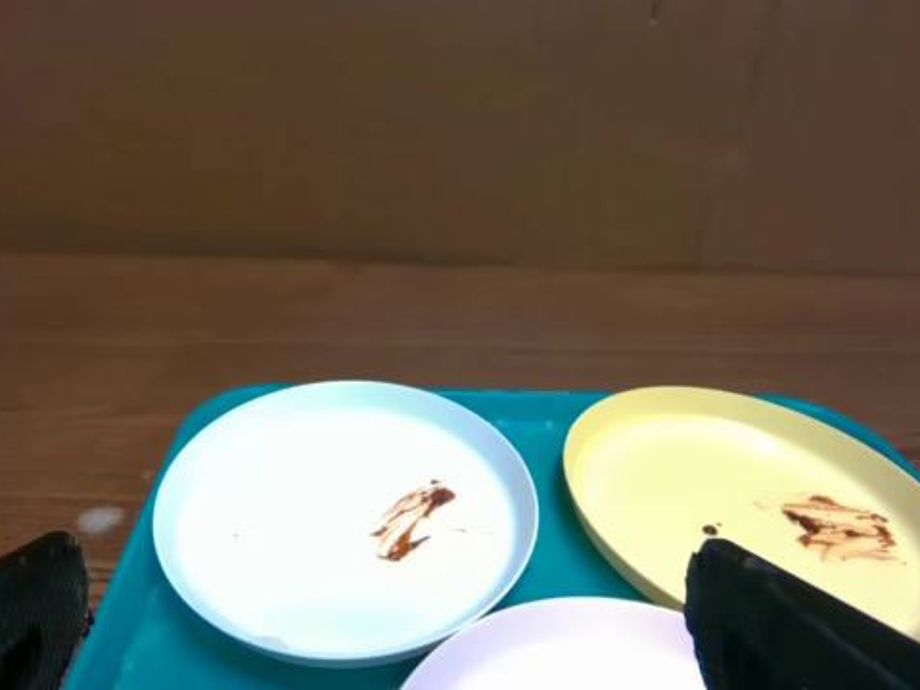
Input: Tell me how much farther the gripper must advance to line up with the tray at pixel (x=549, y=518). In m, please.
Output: Still 0.182 meters.
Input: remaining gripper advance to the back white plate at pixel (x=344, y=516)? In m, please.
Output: 0.178 meters.
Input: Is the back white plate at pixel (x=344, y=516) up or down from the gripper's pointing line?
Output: It's down.
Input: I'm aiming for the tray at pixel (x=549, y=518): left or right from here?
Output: Easy: right.
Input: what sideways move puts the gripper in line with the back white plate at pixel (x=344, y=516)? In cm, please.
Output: Looks like 2.1 centimeters left.
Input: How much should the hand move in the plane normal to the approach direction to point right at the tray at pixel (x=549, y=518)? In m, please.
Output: Move 0.085 meters right and 0.152 meters down.
